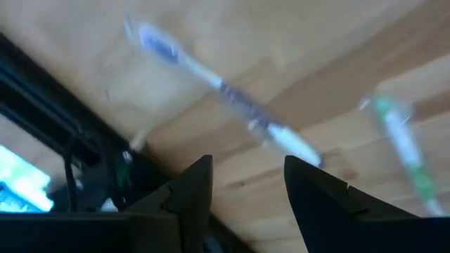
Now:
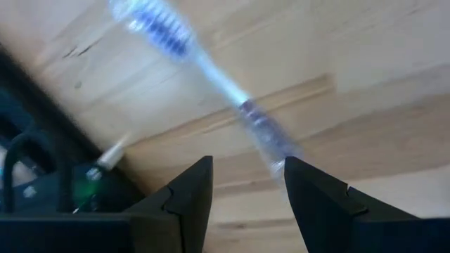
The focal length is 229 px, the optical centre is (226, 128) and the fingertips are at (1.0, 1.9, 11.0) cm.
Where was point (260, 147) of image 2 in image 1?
[240, 115]
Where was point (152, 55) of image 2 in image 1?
[155, 64]
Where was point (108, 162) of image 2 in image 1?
[136, 149]
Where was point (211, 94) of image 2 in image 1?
[198, 84]
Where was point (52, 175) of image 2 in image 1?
[98, 166]
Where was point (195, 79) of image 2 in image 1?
[186, 76]
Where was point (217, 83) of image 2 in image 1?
[200, 76]
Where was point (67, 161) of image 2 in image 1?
[108, 152]
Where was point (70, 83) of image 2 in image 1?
[101, 94]
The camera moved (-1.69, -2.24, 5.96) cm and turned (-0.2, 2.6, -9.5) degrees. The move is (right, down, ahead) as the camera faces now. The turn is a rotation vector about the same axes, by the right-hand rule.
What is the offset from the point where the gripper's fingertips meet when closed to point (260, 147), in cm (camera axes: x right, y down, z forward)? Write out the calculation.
Match in image 1: (240, 115)
Lens distortion: small
With the camera's turn undone = (240, 115) rotated by (0.2, -2.6, 9.5) degrees = (232, 116)
Shift in y = 116 - 147 = -31 px
Pixels from centre = 116 - 128 = -12 px
Depth = (focal length * move down - pixels from centre * move ahead) / shift = (229 * (-2.24) - (-12) * 5.96) / (-31) = (-512.96 - (-71.52)) / (-31) = -441.44 / (-31) = 14.2 cm
Right of the camera = (x - centre x) * depth / focal length = (260 - 226) * 14.2 / 229 = 2.1 cm
Down from the camera = (y - centre y) * depth / focal length = (147 - 128) * 14.2 / 229 = 1.2 cm
Offset = (right, down, depth) - fingertips = (2.1, 1.2, 14.2) - (1.0, 1.9, 11.0) = (1.1, -0.7, 3.2) cm
Between the fingers? no
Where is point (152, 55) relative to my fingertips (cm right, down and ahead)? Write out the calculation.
Match in image 1: (155, 64)
Lens distortion: small
With the camera's turn undone = (155, 64) rotated by (0.2, -2.6, 9.5) degrees = (155, 50)
Shift in y = 50 - 55 = -5 px, too small to triangulate
Depth ≈ 12.6 cm
Right of the camera = (x - centre x) * depth / focal length = (152 - 226) * 12.6 / 229 = -4.1 cm
Down from the camera = (y - centre y) * depth / focal length = (55 - 128) * 12.6 / 229 = -4.0 cm
Offset = (right, down, depth) - fingertips = (-4.1, -4.0, 12.6) - (1.0, 1.9, 11.0) = (-5.1, -5.9, 1.6) cm
Between the fingers? no
